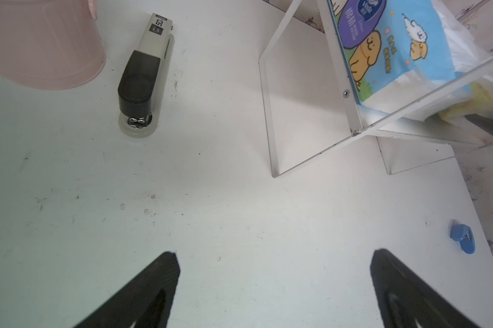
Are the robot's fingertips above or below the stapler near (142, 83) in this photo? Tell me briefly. The robot's fingertips appear below the stapler near (142, 83) in the photo.
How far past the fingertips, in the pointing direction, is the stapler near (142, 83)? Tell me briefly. Something like 144 millimetres.
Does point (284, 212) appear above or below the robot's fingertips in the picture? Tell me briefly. In the picture, point (284, 212) is above the robot's fingertips.
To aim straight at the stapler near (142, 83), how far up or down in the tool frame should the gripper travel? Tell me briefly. Should be 49 millimetres up.
